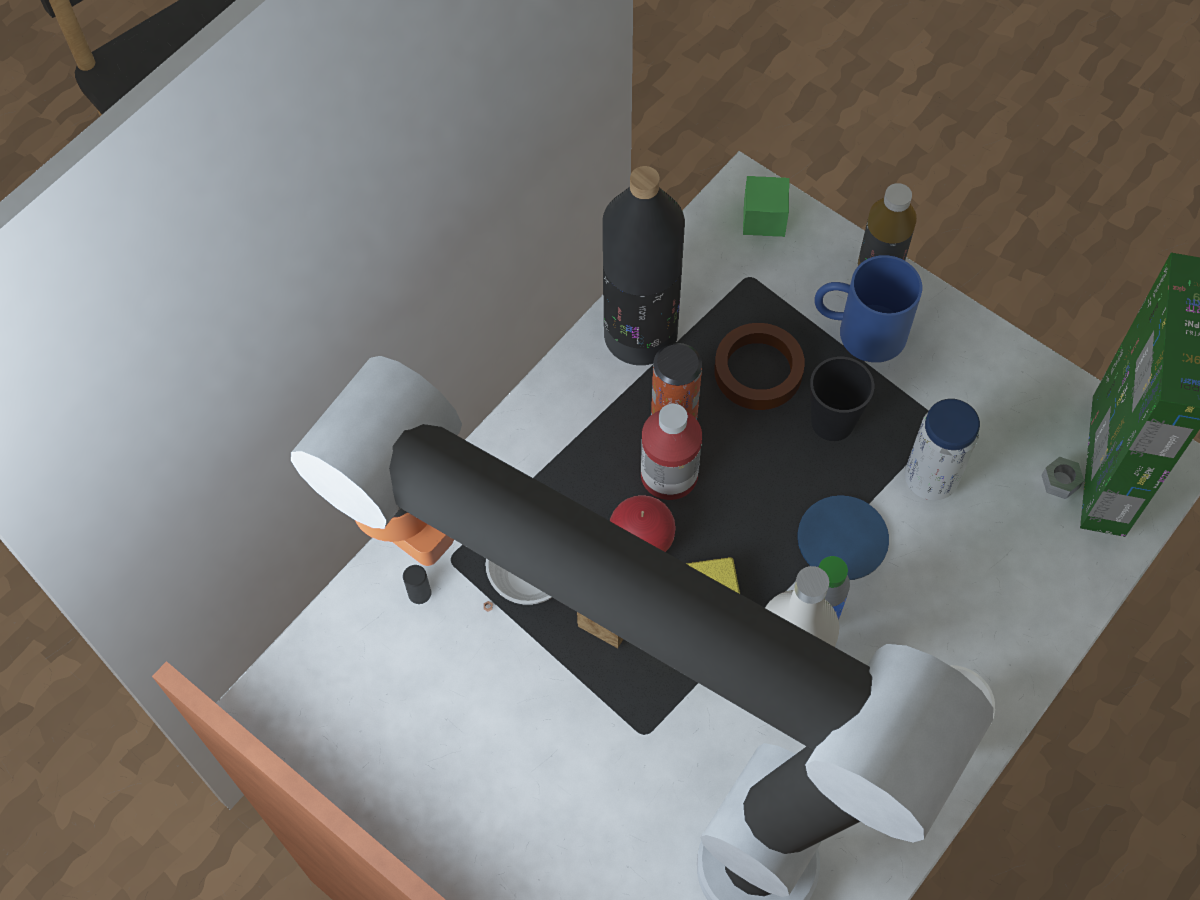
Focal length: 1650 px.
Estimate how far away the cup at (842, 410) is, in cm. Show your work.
True size ≈ 9.4 cm
Edges: (842, 357), (842, 439)
Size in the image = 439 - 357 = 82 px
Depth = focal length * true size / size in the image = 1650 * 9.4 / 82 = 189.1 cm
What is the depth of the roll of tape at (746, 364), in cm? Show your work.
True size ≈ 10.2 cm
Edges: (715, 359), (802, 373)
Size in the image = sqrt((802 - 715)^2 + (373 - 359)^2) = 88 px
Depth = focal length * true size / size in the image = 1650 * 10.2 / 88 = 191.2 cm
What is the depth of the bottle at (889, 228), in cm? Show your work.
True size ≈ 8.8 cm
Edges: (883, 254), (901, 184)
Size in the image = sqrt((901 - 883)^2 + (254 - 184)^2) = 72 px
Depth = focal length * true size / size in the image = 1650 * 8.8 / 72 = 201.7 cm
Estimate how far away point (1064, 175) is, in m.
3.04
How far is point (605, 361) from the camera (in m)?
1.95
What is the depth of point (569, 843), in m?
1.69
